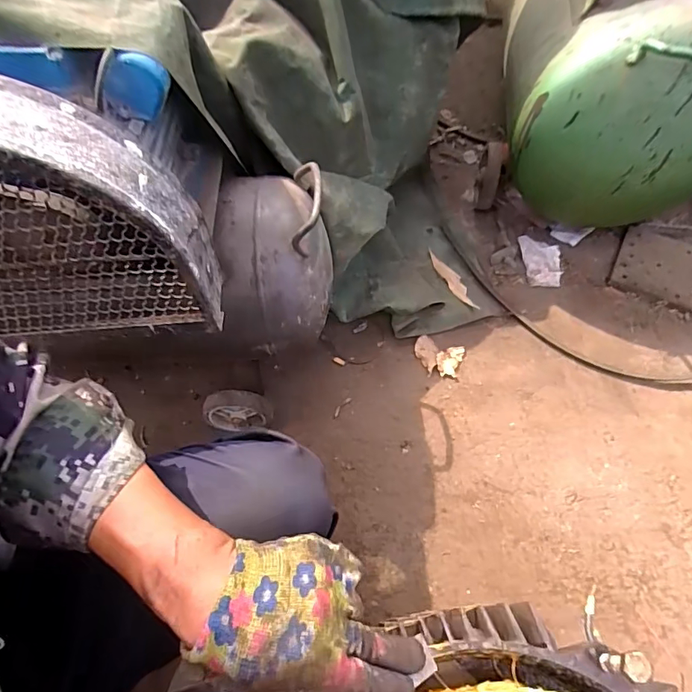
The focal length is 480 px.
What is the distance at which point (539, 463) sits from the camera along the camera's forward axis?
2.745 feet

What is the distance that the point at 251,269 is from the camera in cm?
63.3

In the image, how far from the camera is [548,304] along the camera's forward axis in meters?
1.013

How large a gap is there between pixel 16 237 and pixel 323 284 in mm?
380

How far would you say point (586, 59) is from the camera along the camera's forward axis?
2.334ft

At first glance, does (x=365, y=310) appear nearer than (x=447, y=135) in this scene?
Yes

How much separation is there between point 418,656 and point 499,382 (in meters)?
0.656

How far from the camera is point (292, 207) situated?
66.7 centimetres

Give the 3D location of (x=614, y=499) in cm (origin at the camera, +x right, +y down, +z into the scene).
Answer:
(45.9, 26.3, 79.6)

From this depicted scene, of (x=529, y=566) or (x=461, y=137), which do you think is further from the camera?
(x=461, y=137)

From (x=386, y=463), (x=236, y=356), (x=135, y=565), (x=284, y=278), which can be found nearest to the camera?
(x=135, y=565)

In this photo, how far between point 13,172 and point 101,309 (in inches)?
7.21

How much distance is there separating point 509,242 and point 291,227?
2.075 feet

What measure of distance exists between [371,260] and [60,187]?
2.321 feet

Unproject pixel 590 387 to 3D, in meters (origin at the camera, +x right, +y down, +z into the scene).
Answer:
(0.470, 0.080, 0.910)

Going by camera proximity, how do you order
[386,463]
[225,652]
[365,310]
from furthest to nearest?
[365,310], [386,463], [225,652]

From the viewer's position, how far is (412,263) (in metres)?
1.088

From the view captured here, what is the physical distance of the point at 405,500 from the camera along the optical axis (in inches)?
32.00

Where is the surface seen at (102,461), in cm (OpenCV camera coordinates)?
(-17.8, 8.5, 34.9)

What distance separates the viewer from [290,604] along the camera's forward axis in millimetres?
281

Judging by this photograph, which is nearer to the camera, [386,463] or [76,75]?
[76,75]

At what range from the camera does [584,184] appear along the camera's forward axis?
0.846m

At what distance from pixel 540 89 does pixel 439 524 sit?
0.719 meters
